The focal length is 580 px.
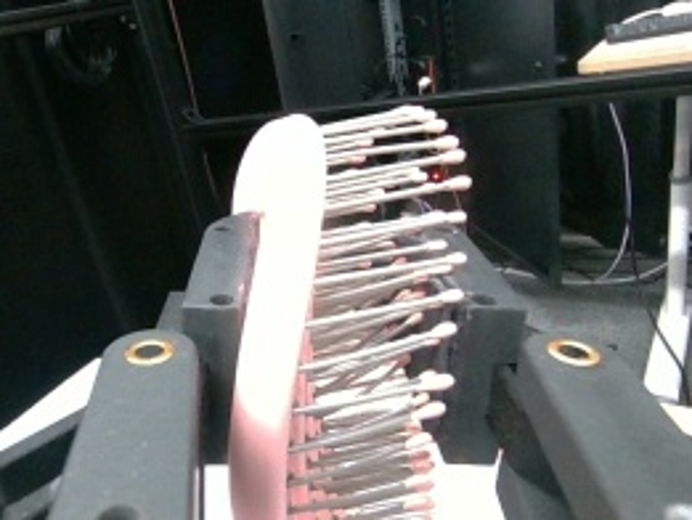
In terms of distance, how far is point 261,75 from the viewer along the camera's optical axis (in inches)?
51.16

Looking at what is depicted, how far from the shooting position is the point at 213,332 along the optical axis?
0.252 feet

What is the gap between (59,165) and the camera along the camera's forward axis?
120.8cm

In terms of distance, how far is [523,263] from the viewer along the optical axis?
1766 millimetres

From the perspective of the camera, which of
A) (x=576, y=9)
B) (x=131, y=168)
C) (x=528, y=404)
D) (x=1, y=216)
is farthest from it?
(x=576, y=9)

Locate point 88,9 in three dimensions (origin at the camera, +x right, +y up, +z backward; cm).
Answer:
(-54.7, 53.4, -116.1)

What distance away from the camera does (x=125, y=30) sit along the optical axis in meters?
1.285

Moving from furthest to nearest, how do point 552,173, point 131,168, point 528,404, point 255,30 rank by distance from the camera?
point 552,173 → point 131,168 → point 255,30 → point 528,404

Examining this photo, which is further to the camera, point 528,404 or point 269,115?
point 269,115

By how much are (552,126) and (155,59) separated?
0.968 m

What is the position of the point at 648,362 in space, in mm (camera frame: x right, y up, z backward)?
(709, -241, -1448)

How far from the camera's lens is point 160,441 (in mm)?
55

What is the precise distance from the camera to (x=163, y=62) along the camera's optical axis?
4.251 ft

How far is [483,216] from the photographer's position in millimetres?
1888

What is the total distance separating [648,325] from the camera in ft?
5.153

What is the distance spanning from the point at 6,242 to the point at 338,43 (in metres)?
0.906

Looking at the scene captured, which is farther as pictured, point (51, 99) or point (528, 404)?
point (51, 99)

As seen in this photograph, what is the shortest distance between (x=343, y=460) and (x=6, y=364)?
1275 mm

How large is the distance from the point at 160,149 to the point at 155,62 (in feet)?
0.718

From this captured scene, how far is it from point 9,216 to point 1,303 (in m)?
0.181

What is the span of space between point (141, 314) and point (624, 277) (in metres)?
1.387

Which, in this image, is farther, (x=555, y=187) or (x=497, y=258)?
(x=497, y=258)

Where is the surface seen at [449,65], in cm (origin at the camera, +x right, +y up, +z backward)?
(32.0, 61.3, -184.1)
